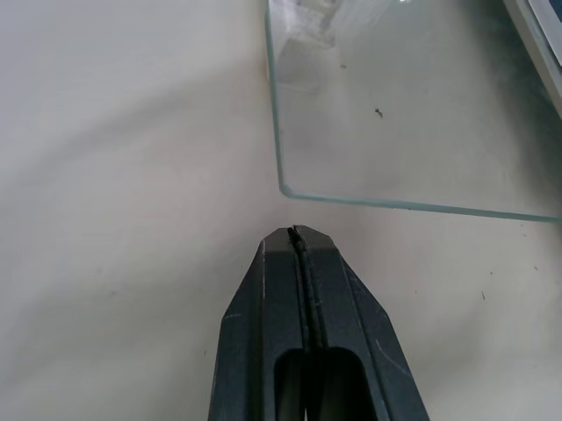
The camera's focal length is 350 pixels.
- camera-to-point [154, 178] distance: 108 mm
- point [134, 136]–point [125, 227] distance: 31 mm
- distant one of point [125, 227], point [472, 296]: point [472, 296]
